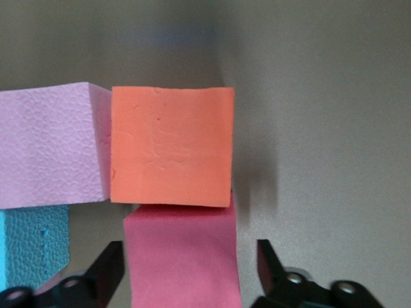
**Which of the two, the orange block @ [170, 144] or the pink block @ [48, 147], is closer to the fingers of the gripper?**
orange block

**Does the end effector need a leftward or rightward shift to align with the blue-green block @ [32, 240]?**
left

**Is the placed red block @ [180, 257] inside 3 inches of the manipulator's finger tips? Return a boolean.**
true

